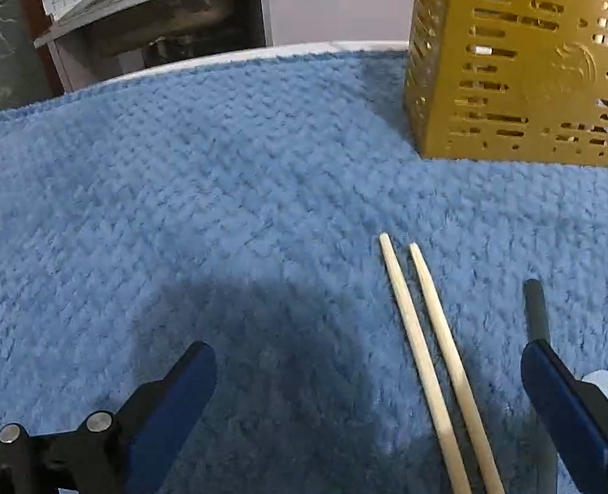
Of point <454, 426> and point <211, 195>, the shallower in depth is point <454, 426>.
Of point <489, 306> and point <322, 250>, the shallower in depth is point <489, 306>.
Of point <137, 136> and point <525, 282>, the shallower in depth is point <525, 282>.
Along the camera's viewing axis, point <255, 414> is 131 millimetres out.
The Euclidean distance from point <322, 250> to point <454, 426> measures 98 millimetres.
